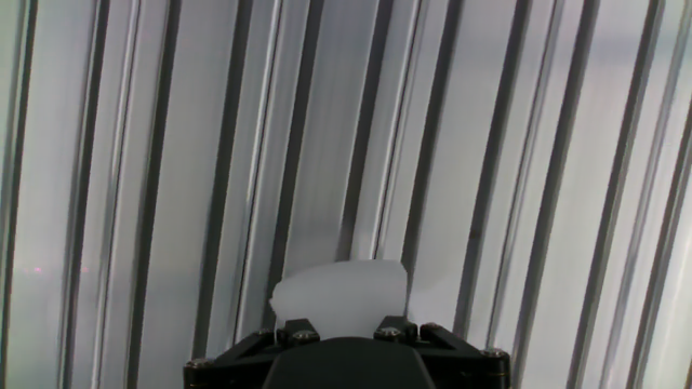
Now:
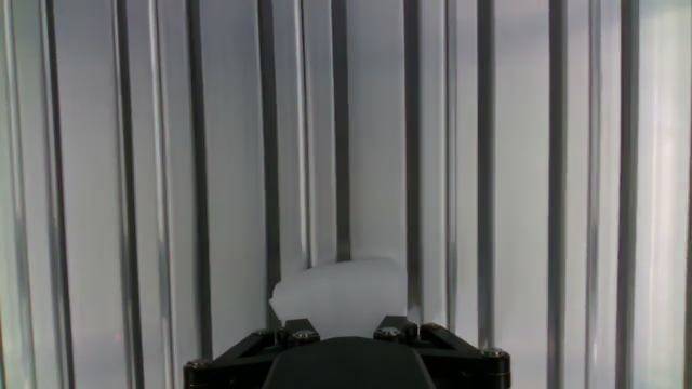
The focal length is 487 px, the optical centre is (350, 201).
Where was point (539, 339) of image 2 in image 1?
[575, 277]
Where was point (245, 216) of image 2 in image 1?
[333, 142]
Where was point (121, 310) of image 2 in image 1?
[207, 216]
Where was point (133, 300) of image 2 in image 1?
[219, 208]
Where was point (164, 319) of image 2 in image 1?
[246, 228]
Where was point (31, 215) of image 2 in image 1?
[130, 118]
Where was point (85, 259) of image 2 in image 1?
[178, 165]
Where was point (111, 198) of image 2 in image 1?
[210, 110]
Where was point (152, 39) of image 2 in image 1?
out of view
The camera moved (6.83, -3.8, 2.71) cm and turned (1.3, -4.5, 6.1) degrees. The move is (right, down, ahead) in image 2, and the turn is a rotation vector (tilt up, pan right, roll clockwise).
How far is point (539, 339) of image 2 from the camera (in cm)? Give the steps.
Match in image 1: (575, 277)
Lens distortion: small
Without the rotation = (575, 277) rotated by (-1.3, 4.5, -6.1) degrees = (632, 264)
Shift in x = 632 − 539 = 93 px
Pixels from centre = 632 − 350 = 282 px
Depth = (focal length × move right − pixels from centre × move ahead) ÷ shift = (487 × 6.83 − 282 × 2.71) ÷ 93 = (3326.21 − 764.22) ÷ 93 = 2561.99 ÷ 93 = 27.5 cm
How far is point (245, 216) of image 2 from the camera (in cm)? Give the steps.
Match in image 1: (333, 142)
Lens distortion: small
Without the rotation = (333, 142) rotated by (-1.3, 4.5, -6.1) degrees = (366, 153)
Shift in x = 366 − 245 = 121 px
Pixels from centre = 366 − 350 = 16 px
Depth = (focal length × move right − pixels from centre × move ahead) ÷ shift = (487 × 6.83 − 16 × 2.71) ÷ 121 = (3326.21 − 43.36) ÷ 121 = 3282.85 ÷ 121 = 27.1 cm
